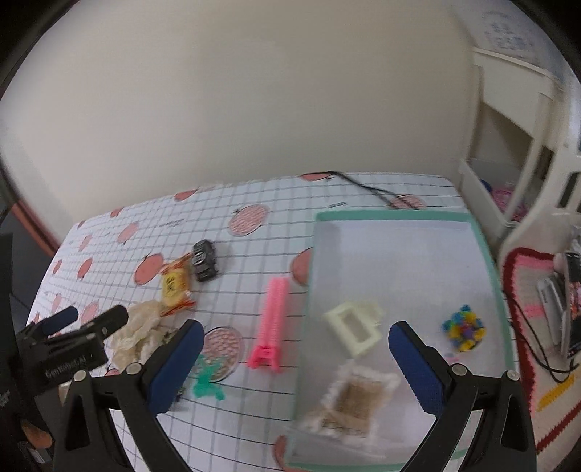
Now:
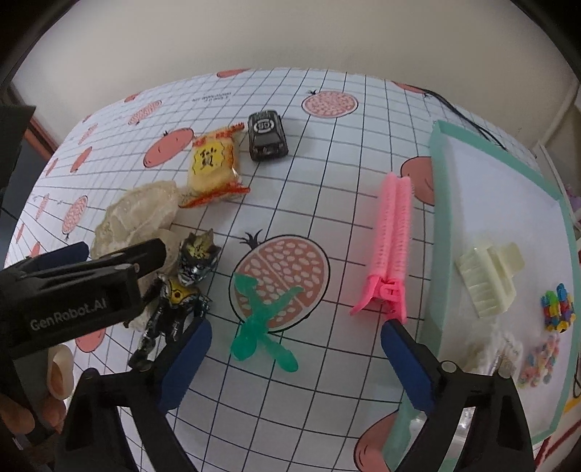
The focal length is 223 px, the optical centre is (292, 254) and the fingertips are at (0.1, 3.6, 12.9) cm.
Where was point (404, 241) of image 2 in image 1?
[276, 321]
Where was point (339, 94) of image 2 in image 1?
[255, 207]
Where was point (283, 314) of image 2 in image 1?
[219, 372]
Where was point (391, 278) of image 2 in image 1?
[268, 345]
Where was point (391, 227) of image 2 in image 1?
[269, 314]
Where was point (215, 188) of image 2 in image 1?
[177, 304]
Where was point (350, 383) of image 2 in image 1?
[261, 409]
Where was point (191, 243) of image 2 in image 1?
[167, 337]
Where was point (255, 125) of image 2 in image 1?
[194, 258]
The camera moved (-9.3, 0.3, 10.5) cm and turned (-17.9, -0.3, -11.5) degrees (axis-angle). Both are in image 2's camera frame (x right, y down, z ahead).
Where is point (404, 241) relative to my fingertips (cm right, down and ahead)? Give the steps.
Match in image 1: (276, 321)
Lens distortion: too large to triangulate
Depth by eye ≈ 12.7 cm
Right of the camera ≈ 7.0 cm
Down from the camera ≈ -0.8 cm
Offset = (right, down, depth) − fingertips = (7.0, -0.8, 12.7) − (0.1, 3.6, 12.9) = (6.9, -4.4, -0.2) cm
Between the fingers? no
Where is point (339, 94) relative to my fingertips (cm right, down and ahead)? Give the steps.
Match in image 1: (255, 207)
Lens distortion: too large to triangulate
Depth by eye ≈ 22.6 cm
Right of the camera ≈ 6.0 cm
Down from the camera ≈ -20.4 cm
Offset = (right, down, depth) − fingertips = (6.0, -20.4, 22.6) − (0.1, 3.6, 12.9) = (5.9, -24.0, 9.7) cm
Between the fingers? no
